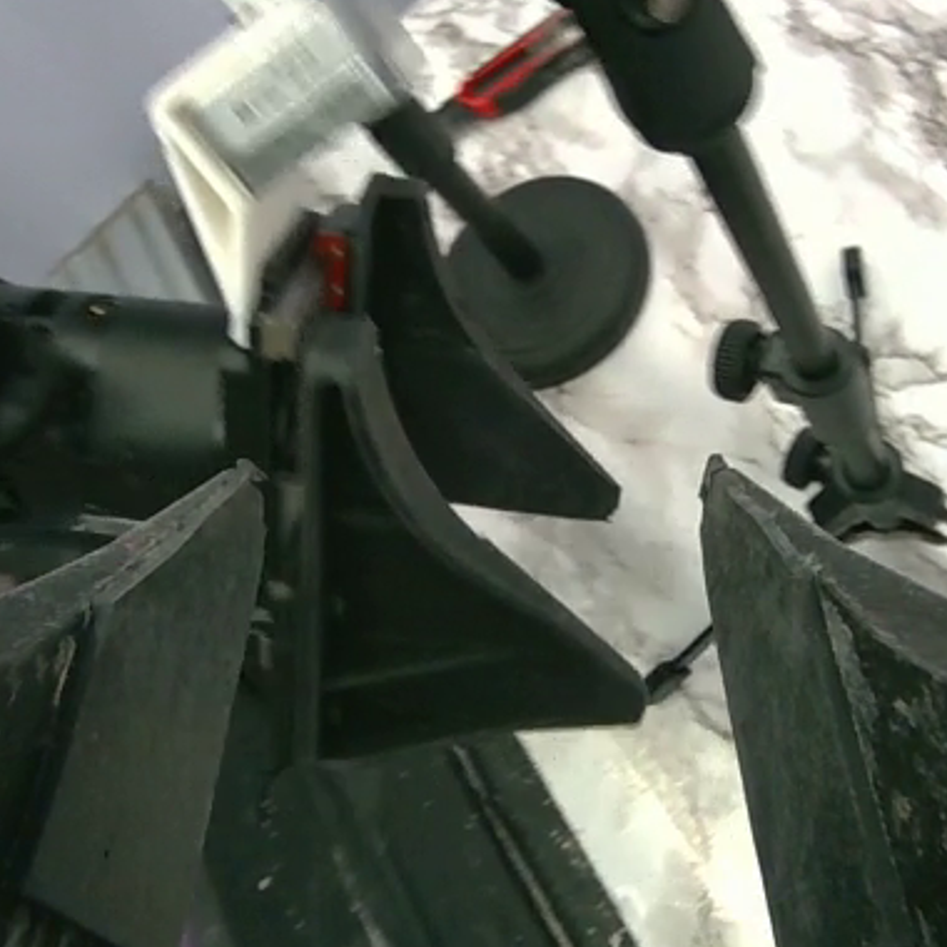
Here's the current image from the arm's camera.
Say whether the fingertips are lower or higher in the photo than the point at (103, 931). Higher.
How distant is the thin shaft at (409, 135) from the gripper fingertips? 24.2 cm.
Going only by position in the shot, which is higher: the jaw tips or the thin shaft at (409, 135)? The thin shaft at (409, 135).
